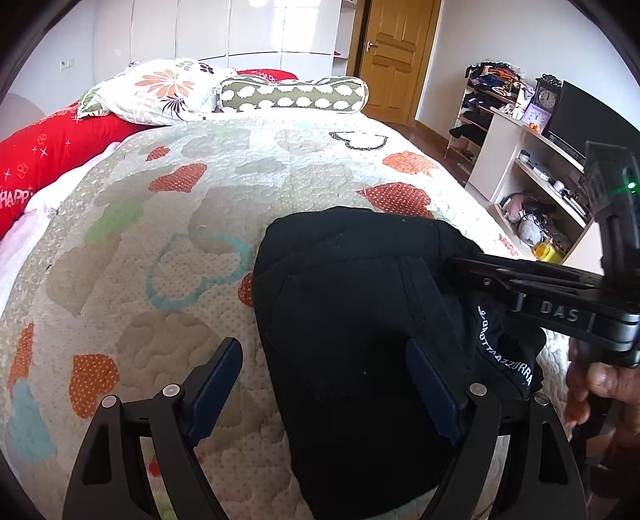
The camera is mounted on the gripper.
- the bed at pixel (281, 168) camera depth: 31 centimetres
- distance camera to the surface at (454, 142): 188 centimetres
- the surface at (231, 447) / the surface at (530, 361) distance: 19 centimetres
